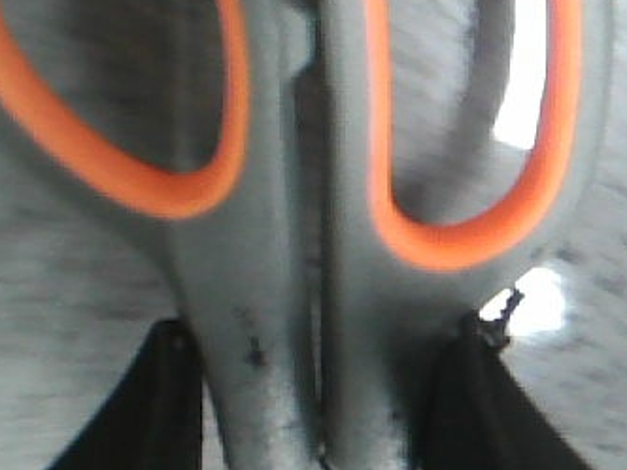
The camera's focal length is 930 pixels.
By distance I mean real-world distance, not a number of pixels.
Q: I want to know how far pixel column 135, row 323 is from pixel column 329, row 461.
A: Straight line: 4.5 cm.
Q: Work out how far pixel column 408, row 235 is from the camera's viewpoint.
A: That's 11.0 cm.
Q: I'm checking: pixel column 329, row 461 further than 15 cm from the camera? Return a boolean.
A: false
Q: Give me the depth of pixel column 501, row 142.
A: It's roughly 13.7 cm from the lens.
